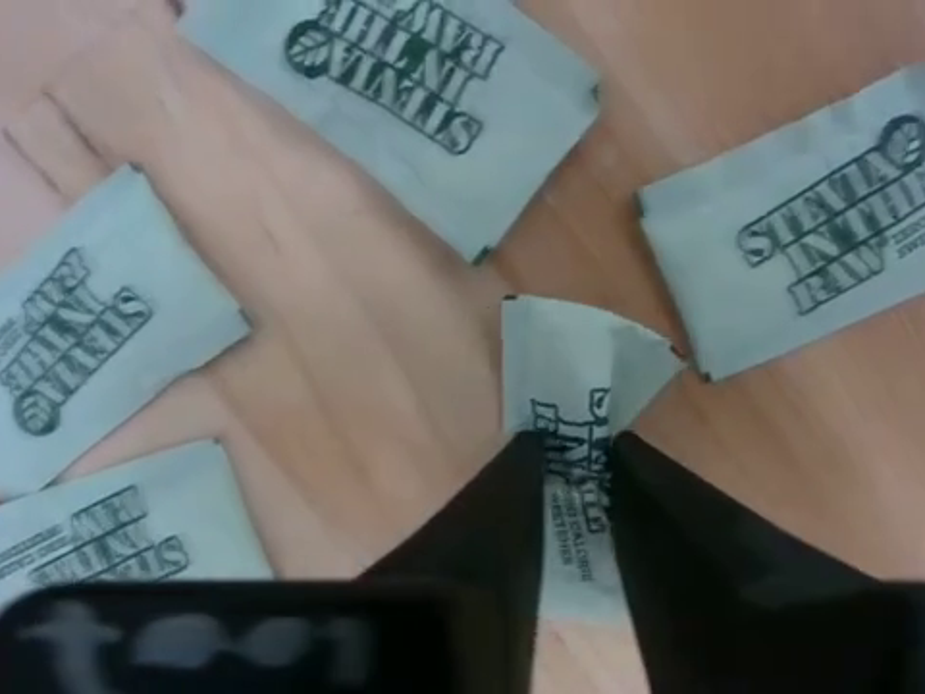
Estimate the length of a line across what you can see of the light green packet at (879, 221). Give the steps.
Real span ≈ 3.3 cm
Opposite edges: (834, 105), (910, 297)
Span in pixels = √((910 - 834)² + (297 - 105)²) = 206 px
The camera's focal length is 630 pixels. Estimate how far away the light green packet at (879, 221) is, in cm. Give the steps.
Depth = focal length · real span / span in pixels = 630 · 3.3 / 206 = 10.1 cm
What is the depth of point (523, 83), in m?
0.097
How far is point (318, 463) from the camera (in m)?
0.112
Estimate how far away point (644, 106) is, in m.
0.099
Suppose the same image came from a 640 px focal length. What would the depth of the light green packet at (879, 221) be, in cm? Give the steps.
Depth = focal length · real span / span in pixels = 640 · 3.3 / 206 = 10.3 cm
